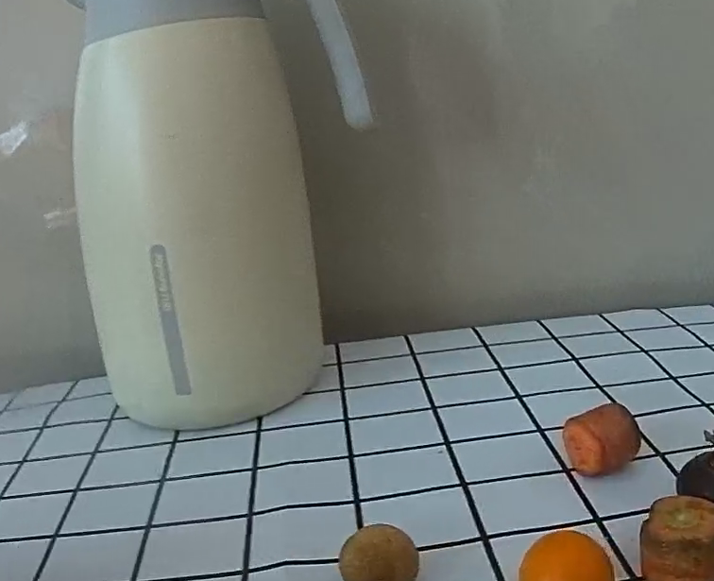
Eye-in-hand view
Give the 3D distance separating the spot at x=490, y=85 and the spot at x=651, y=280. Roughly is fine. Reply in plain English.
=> Around 19 centimeters, point to point.
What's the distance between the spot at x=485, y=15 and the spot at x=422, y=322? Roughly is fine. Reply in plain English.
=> Just about 23 centimeters.
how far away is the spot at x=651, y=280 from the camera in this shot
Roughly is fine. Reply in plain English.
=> Its depth is about 52 centimeters.
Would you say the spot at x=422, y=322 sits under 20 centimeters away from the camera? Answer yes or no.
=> no
